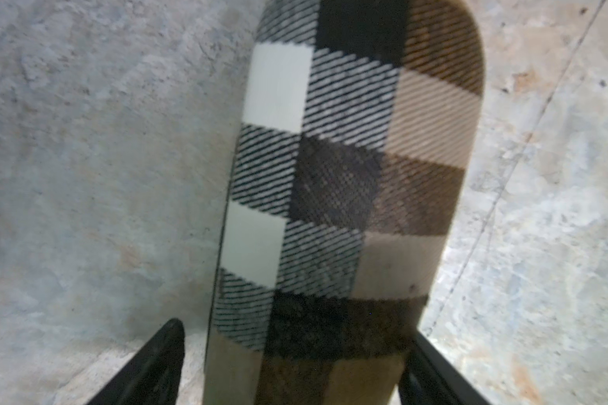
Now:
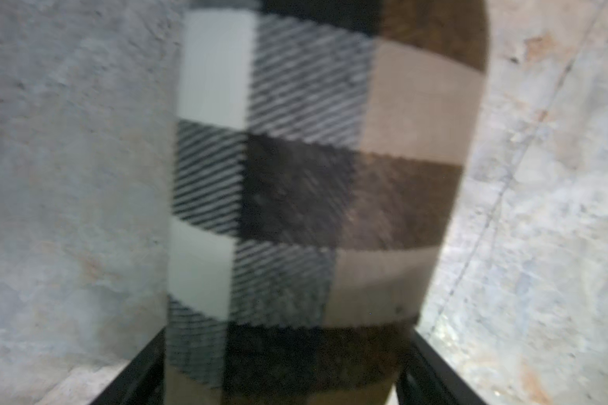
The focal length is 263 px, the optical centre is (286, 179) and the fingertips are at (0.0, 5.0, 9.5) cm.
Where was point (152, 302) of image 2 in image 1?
[182, 290]
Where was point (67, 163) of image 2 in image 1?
[119, 160]
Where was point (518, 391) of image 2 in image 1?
[510, 386]
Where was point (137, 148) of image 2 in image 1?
[183, 150]
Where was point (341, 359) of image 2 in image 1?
[364, 328]
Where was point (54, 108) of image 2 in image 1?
[114, 112]
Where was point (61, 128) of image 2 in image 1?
[118, 129]
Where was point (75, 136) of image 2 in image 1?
[129, 137]
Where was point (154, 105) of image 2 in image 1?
[201, 114]
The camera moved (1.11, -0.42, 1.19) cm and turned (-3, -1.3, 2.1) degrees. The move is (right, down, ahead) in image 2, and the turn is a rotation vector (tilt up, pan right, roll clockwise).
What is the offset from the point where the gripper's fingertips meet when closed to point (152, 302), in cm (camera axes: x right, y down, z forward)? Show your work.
In image 1: (182, 290)
Lens distortion: small
Corrected for the turn = (182, 290) rotated by (3, 1.3, -2.1) degrees = (195, 277)
Shift in x = 195 − 152 = 43 px
Pixels from centre = 195 − 286 = -91 px
Depth = (focal length × move right − pixels from centre × move ahead) ÷ shift = (263 × 1.11 − (-91) × 1.19) ÷ 43 = (291.93 − (-108.29)) ÷ 43 = 400.22 ÷ 43 = 9.3 cm
Right of the camera ≈ -4.7 cm
Down from the camera ≈ 4.1 cm
Offset = (right, down, depth) − fingertips = (-4.7, 4.1, 9.3) − (0.0, 5.0, 9.5) = (-4.7, -0.9, -0.2) cm
Would closing now pinch that exact spot? maybe
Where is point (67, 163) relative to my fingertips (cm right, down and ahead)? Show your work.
In image 1: (119, 160)
Lens distortion: small
Corrected for the turn = (119, 160) rotated by (3, 1.3, -2.1) degrees = (126, 152)
Shift in x = 126 − 67 = 59 px
Pixels from centre = 126 − 286 = -160 px
Depth = (focal length × move right − pixels from centre × move ahead) ÷ shift = (263 × 1.11 − (-160) × 1.19) ÷ 59 = (291.93 − (-190.4)) ÷ 59 = 482.33 ÷ 59 = 8.2 cm
Right of the camera = (x − centre x) × depth ÷ focal length = (67 − 286) × 8.2 ÷ 263 = -6.8 cm
Down from the camera = (y − centre y) × depth ÷ focal length = (163 − 179) × 8.2 ÷ 263 = -0.5 cm
Offset = (right, down, depth) − fingertips = (-6.8, -0.5, 8.2) − (0.0, 5.0, 9.5) = (-6.8, -5.5, -1.3) cm
Would closing now pinch that exact spot? no
